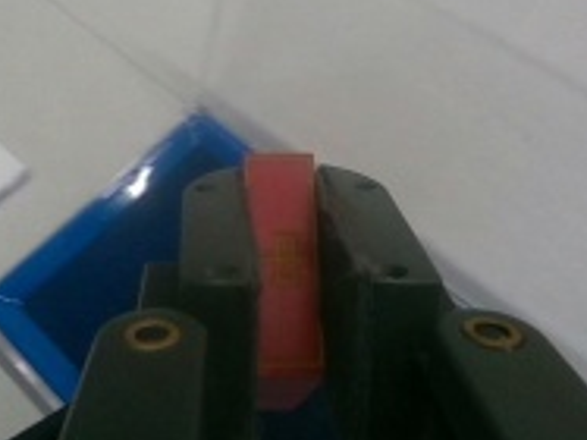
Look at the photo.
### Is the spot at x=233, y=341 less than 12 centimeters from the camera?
yep

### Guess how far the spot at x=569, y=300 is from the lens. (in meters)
0.190

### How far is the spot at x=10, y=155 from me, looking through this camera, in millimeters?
210

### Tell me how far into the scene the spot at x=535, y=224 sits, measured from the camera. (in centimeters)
20.1

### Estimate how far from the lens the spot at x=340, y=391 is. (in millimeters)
85

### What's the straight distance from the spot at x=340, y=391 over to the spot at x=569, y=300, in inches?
4.9

